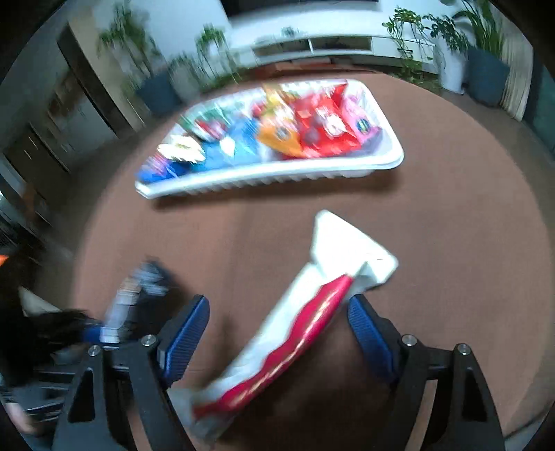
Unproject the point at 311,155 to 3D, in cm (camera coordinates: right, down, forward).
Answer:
(3.1, -7.5, 18.0)

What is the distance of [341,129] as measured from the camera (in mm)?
179

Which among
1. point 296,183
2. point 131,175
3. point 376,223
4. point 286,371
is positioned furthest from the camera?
point 131,175

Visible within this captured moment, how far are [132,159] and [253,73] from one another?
2.004 m

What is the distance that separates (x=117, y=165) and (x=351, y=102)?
2606mm

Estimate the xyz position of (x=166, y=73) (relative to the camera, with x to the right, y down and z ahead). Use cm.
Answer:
(-126.6, -190.0, 162.0)

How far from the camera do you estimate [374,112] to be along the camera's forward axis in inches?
7.19

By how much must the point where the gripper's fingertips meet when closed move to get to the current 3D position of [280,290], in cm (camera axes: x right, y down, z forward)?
(0.1, 0.0, 2.2)

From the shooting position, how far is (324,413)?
0.099m

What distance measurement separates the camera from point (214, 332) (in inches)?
5.77

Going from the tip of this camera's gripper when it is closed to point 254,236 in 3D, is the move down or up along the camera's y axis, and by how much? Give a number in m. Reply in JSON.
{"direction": "up", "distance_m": 0.039}

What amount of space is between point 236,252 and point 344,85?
0.240 meters

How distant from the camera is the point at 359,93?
203 millimetres

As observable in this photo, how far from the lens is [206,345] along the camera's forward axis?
143mm

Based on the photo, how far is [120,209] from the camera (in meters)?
0.276

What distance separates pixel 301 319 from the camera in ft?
0.363

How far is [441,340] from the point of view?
10.0 cm

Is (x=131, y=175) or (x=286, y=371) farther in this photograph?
(x=131, y=175)

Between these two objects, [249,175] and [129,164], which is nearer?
[249,175]

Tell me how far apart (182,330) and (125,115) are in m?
3.543

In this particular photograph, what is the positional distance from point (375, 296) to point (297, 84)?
31.3 cm

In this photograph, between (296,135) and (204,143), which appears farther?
(204,143)

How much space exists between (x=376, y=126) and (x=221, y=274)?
0.666ft

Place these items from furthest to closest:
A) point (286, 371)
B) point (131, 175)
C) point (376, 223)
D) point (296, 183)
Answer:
1. point (131, 175)
2. point (296, 183)
3. point (376, 223)
4. point (286, 371)

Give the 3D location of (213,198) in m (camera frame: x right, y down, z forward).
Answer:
(-0.068, -0.043, 0.219)

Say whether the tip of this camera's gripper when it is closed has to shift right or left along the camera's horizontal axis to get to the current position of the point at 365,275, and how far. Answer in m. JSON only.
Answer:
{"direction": "right", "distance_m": 0.056}

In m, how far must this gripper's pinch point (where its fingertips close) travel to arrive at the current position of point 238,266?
0.054
